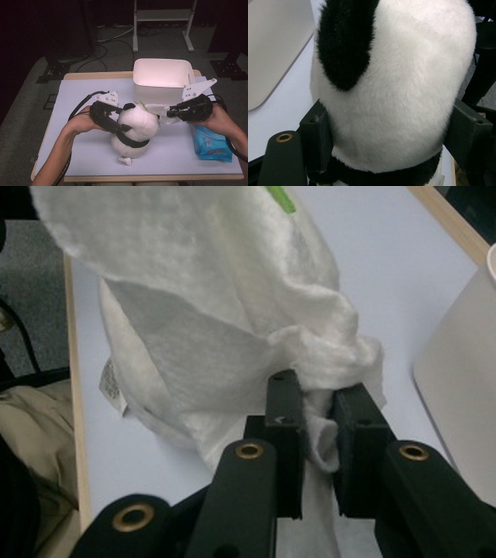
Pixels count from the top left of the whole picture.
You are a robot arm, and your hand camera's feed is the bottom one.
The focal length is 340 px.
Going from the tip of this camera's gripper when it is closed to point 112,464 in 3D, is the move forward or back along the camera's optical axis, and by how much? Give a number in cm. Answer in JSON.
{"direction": "forward", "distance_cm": 18.4}

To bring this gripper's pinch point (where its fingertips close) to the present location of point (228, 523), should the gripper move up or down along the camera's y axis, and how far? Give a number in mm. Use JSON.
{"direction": "down", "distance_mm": 17}

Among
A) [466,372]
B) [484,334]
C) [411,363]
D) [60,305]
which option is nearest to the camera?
[484,334]

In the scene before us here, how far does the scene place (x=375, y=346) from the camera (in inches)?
4.24

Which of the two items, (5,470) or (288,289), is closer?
(288,289)

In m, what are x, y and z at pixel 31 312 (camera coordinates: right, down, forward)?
(-0.756, -0.210, 1.249)

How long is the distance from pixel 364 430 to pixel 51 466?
42.3 centimetres

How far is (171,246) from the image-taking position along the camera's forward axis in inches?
3.22

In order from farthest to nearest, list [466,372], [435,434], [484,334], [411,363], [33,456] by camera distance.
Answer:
[33,456]
[411,363]
[435,434]
[466,372]
[484,334]

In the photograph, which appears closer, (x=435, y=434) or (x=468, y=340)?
(x=468, y=340)

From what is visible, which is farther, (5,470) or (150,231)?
(5,470)

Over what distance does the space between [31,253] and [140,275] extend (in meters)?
1.612

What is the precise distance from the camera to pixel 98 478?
0.290m

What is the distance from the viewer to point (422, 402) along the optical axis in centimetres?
32.6

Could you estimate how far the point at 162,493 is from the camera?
0.924 feet

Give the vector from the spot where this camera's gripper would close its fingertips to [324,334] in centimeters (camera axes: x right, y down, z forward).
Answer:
(0.6, -1.9, -0.5)

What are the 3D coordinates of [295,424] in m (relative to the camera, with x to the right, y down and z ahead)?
(0.011, 0.012, 0.075)

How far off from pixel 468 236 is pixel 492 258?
31.4 centimetres

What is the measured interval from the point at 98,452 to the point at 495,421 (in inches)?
12.56

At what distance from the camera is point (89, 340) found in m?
0.363

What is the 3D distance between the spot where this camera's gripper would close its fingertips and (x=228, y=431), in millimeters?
34

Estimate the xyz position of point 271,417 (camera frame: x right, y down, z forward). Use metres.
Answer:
(0.006, 0.011, 0.078)

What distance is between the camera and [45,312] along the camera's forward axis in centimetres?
125.0

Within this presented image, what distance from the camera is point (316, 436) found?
0.289 ft

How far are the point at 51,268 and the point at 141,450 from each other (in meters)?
1.328

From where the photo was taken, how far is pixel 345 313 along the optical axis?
0.099 m

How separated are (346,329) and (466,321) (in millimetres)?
200
